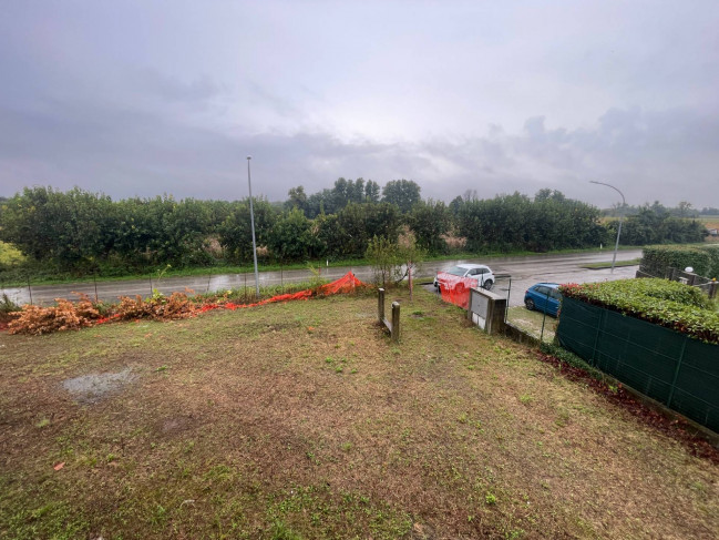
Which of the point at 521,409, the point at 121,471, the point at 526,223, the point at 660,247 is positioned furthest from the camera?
the point at 526,223

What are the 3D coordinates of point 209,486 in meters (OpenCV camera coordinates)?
(-1.98, 2.86, 4.03)

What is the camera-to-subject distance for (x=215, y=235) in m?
25.7

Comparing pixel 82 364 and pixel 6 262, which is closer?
pixel 82 364

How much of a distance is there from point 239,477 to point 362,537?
184 centimetres

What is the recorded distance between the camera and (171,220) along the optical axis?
953 inches

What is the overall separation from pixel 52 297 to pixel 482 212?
35.4 m

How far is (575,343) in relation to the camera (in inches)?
309

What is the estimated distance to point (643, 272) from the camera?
18975mm

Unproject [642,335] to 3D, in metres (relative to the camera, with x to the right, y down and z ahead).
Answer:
(5.75, 1.33, 6.22)

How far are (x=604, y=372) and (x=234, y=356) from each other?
9.01m

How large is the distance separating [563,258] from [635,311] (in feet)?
93.9

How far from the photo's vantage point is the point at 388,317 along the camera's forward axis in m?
11.3

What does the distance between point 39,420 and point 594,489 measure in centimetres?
882

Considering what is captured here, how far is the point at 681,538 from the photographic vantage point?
345 cm

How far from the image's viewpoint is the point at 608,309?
6.93m

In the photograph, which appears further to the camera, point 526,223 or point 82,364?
point 526,223

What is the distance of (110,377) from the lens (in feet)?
22.7

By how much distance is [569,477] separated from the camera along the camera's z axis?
4.25m

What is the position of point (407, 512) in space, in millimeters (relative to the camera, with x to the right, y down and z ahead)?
(575, 2936, 3692)

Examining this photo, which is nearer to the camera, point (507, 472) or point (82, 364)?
point (507, 472)

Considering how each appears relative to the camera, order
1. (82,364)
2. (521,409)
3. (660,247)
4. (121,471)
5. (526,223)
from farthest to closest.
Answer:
(526,223) > (660,247) > (82,364) > (521,409) > (121,471)

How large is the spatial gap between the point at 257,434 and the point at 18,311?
1318cm
